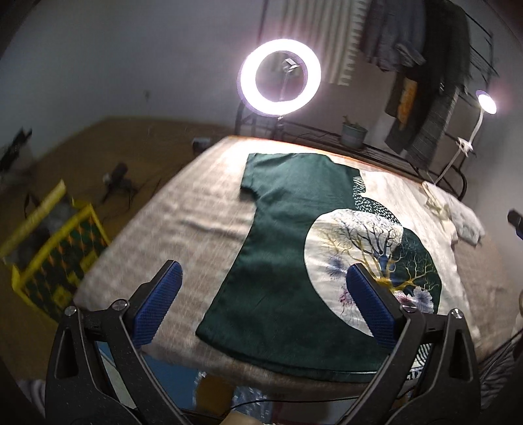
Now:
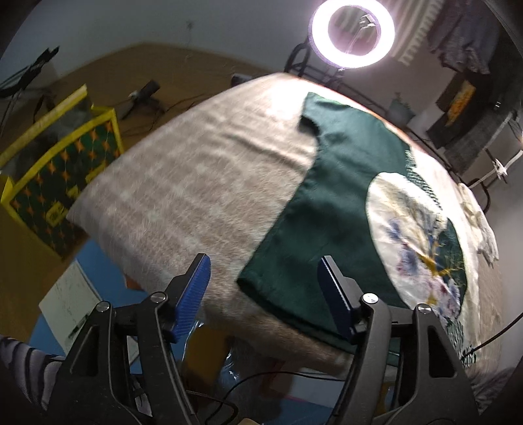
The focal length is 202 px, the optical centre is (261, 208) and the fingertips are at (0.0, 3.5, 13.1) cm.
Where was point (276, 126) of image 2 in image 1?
[220, 202]
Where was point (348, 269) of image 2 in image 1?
[287, 313]
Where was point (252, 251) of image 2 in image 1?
[205, 312]
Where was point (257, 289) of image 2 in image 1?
[209, 339]
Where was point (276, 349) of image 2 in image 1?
[239, 379]
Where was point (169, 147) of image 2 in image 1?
[139, 241]
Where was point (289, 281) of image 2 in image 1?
[236, 330]
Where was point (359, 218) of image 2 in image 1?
[296, 267]
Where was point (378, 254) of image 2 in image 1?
[317, 293]
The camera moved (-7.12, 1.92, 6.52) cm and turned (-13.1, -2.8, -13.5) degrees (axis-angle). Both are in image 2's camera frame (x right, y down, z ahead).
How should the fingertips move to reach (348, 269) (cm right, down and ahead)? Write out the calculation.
Match in image 1: (287, 313)
Lens distortion: too large to triangulate
Depth by eye ≈ 18.7 cm
Right of the camera ≈ 9.0 cm
Down from the camera ≈ 6.2 cm
Offset = (right, down, depth) - fingertips = (9.0, 6.2, 18.7) - (0.0, 3.5, 13.1) = (9.0, 2.7, 5.6) cm
If I closed now, would that point be between the fingertips? no
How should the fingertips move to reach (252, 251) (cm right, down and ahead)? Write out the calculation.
Match in image 1: (205, 312)
Lens distortion: too large to triangulate
Depth by eye ≈ 18.3 cm
Right of the camera = (x - centre x) × depth / focal length = (252 - 261) × 18.3 / 202 = -0.8 cm
Down from the camera = (y - centre y) × depth / focal length = (251 - 208) × 18.3 / 202 = 3.9 cm
Offset = (right, down, depth) - fingertips = (-0.8, 3.9, 18.3) - (0.0, 3.5, 13.1) = (-0.8, 0.4, 5.2) cm
If I closed now, would that point be between the fingertips? no
